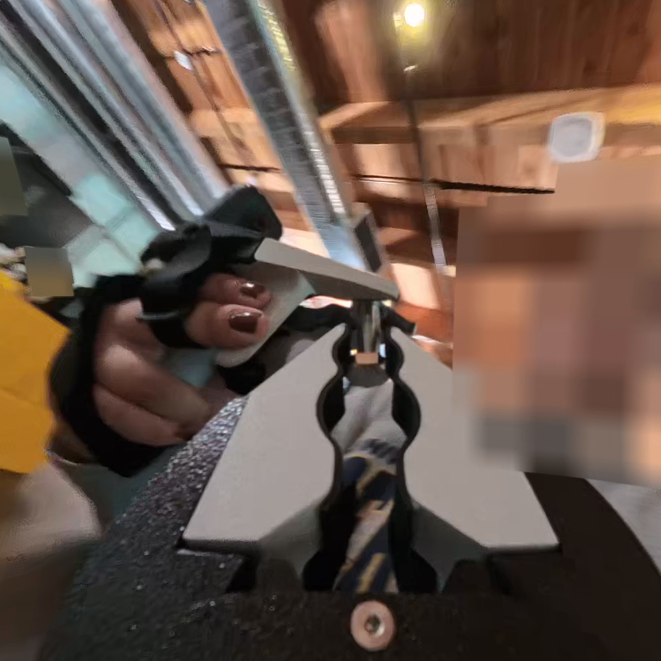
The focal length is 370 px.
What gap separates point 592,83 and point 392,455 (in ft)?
9.399

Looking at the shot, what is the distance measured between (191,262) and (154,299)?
0.023m

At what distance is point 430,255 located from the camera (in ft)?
12.491

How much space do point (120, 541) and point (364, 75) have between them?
367.3 centimetres

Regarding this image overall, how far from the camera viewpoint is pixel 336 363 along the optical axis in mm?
111

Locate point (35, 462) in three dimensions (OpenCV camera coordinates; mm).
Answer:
(-215, 101, 293)

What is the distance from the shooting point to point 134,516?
0.226 ft

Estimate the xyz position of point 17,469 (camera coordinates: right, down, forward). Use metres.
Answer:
(-0.222, 0.103, 0.287)

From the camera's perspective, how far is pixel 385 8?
8.700 ft

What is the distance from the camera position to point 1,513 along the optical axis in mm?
232

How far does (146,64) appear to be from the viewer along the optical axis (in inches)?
163.05

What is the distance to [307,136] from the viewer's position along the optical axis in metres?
2.845

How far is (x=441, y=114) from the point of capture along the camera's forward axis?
2702mm

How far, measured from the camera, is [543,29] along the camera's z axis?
2201mm

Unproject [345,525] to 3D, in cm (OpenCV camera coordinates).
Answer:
(1.6, 17.5, 31.6)
